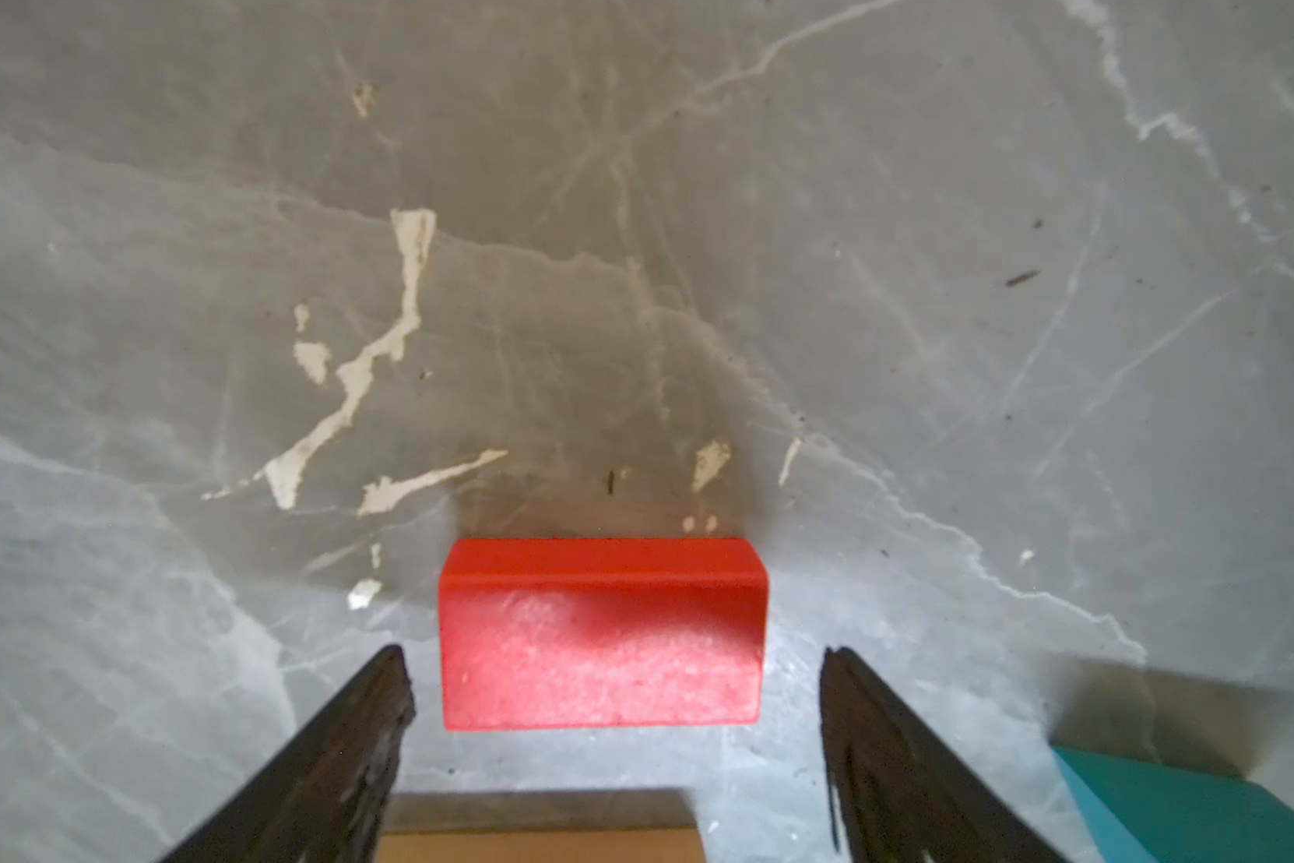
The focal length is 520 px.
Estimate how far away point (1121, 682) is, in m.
0.12
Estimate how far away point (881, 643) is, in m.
0.12
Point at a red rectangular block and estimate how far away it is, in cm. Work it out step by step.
Location: (590, 631)
Endpoints: (441, 635), (765, 632)
Apparent size = sqrt((765 - 441)^2 + (635 - 632)^2) = 324 px
Real size ≈ 5.9 cm
Depth = focal length * real size / apparent size = 520 * 5.9 / 324 = 9.5 cm
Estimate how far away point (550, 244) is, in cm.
9.5
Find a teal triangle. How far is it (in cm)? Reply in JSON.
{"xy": [1161, 815], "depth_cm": 10.9}
